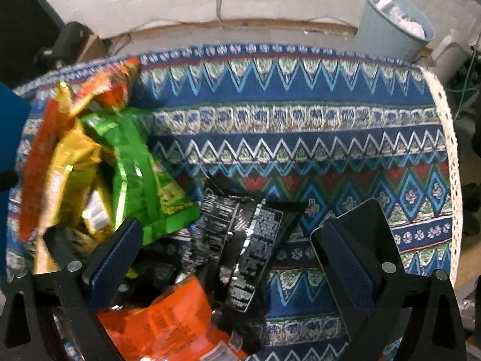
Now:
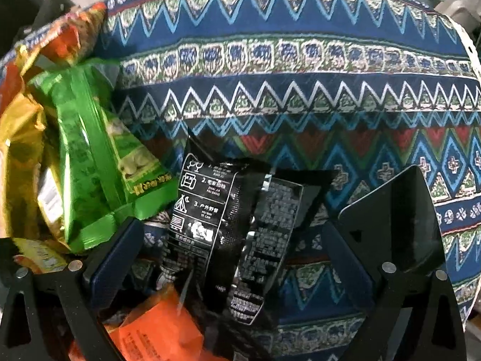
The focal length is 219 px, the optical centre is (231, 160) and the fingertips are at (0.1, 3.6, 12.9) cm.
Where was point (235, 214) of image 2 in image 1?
[237, 228]
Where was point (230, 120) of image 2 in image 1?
[236, 166]
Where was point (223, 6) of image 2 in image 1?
[234, 77]
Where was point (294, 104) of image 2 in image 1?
[282, 155]
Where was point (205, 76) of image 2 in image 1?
[219, 133]
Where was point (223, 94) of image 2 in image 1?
[231, 147]
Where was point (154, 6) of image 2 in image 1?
[180, 70]
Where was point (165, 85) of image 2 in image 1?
[189, 136]
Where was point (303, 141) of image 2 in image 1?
[287, 182]
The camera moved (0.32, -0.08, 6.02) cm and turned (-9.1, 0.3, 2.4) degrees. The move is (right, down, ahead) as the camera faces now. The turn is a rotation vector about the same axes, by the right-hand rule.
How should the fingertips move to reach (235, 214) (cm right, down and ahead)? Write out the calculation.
Same point in image 1: (237, 228)
Lens distortion: too large to triangulate
Depth by eye ≈ 10.3 cm
Right of the camera = (x - centre x) × depth / focal length = (235 - 231) × 10.3 / 219 = 0.2 cm
Down from the camera = (y - centre y) × depth / focal length = (214 - 160) × 10.3 / 219 = 2.5 cm
From the fingertips = (right, down, depth) - fingertips = (0.2, 2.5, 10.3) - (0.1, 3.6, 12.9) = (0.1, -1.1, -2.6) cm
Would closing now pinch that exact spot? maybe
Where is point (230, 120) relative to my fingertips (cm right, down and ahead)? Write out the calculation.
Same point in image 1: (236, 166)
Lens distortion: small
With the camera's turn undone = (236, 166) rotated by (9.1, -0.3, -2.4) degrees = (234, 131)
Shift in y = 131 - 120 = 11 px
Pixels from centre = 131 - 160 = -29 px
Depth = (focal length × move down - pixels from centre × move ahead) / shift = (219 × (-0.08) - (-29) × 6.02) / 11 = (-17.52 - (-174.58)) / 11 = 157.06 / 11 = 14.3 cm
Right of the camera = (x - centre x) × depth / focal length = (230 - 231) × 14.3 / 219 = -0.1 cm
Down from the camera = (y - centre y) × depth / focal length = (120 - 160) × 14.3 / 219 = -2.6 cm
From the fingertips = (right, down, depth) - fingertips = (-0.1, -2.6, 14.3) - (0.1, 3.6, 12.9) = (-0.2, -6.2, 1.4) cm
Would closing now pinch that exact spot? no
